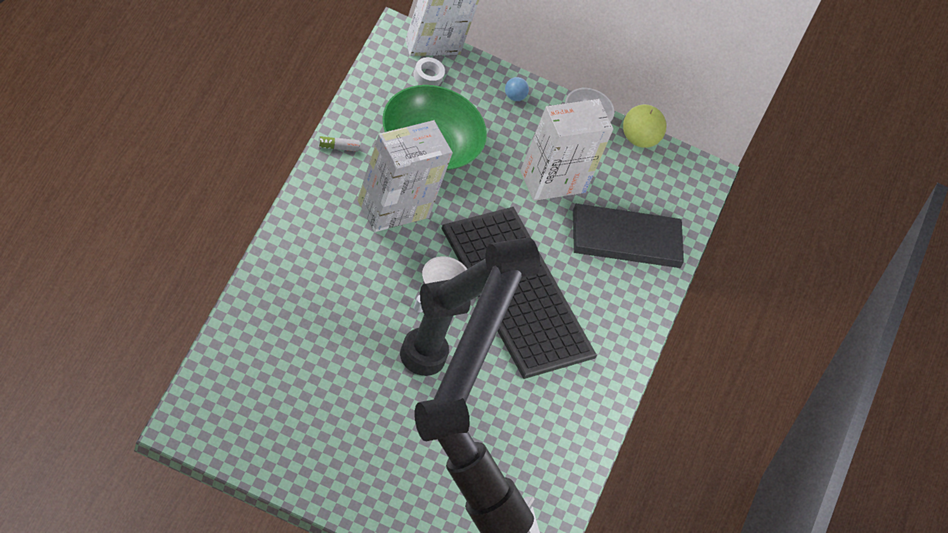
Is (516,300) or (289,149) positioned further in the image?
(289,149)

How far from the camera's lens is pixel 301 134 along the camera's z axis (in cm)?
547.1

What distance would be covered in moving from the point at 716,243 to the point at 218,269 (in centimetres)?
102.1

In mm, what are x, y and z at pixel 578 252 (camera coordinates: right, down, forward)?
(168, -23, 4451)

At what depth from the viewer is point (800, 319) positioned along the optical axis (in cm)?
548.9

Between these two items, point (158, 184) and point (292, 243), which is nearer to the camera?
point (292, 243)

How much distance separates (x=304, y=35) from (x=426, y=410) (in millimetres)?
1995

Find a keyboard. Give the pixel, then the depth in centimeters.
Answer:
(535,303), 435.6 centimeters

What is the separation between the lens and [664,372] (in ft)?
17.500

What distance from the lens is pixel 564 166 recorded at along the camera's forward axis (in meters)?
4.445

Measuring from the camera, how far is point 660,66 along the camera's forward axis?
5.032 m

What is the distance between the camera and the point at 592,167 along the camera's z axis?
14.686 feet

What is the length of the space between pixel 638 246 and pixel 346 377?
562mm

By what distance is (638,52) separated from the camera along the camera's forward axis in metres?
5.024

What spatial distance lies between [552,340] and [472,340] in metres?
0.522

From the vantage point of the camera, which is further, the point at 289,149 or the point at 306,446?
the point at 289,149

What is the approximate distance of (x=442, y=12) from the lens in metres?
4.541

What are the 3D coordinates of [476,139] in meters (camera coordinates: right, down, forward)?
(0.004, -0.207, 4.508)
